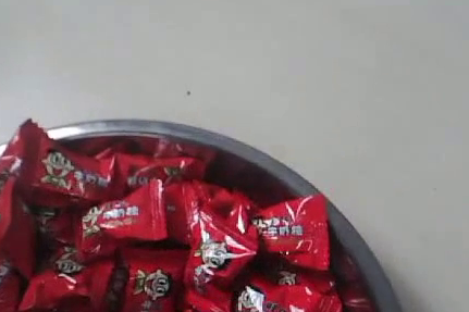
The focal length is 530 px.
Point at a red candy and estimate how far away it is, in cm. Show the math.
Location: (293, 226)
Endpoints: (260, 236), (327, 231)
Size in pixels = √((327 - 260)² + (236 - 231)²) = 67 px
Real size ≈ 2.7 cm
Distance = focal length · real size / size in pixels = 530 · 2.7 / 67 = 21.4 cm
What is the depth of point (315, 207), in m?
0.211
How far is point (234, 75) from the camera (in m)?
0.292
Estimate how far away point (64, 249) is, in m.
0.222
